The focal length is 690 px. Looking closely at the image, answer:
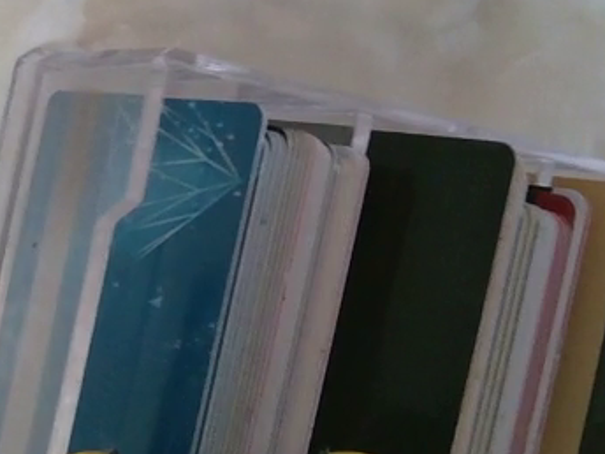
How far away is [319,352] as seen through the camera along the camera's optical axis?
9.9 centimetres

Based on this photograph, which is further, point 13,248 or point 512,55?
point 512,55

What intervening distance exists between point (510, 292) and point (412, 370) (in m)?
0.019

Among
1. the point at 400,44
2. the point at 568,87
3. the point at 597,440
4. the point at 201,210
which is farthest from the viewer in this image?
the point at 568,87

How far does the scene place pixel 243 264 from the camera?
0.292 feet

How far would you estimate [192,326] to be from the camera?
90 mm

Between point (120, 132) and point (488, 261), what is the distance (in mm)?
58

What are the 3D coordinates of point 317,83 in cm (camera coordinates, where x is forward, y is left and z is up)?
(16.5, -0.3, 3.4)

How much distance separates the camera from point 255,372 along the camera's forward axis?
3.66 inches

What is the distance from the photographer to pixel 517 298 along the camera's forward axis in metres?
0.108

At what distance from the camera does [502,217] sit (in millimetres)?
105

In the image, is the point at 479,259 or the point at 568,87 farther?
the point at 568,87

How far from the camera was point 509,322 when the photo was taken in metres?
0.106

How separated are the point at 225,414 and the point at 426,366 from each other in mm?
31

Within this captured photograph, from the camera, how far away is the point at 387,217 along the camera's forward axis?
0.107 meters

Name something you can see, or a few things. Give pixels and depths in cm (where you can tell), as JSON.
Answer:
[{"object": "credit cards", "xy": [162, 322], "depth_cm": 9.3}, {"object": "clear plastic stand", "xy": [14, 234]}]

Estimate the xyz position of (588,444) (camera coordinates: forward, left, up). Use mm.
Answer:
(116, -45, -34)

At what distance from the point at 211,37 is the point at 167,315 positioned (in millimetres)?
81
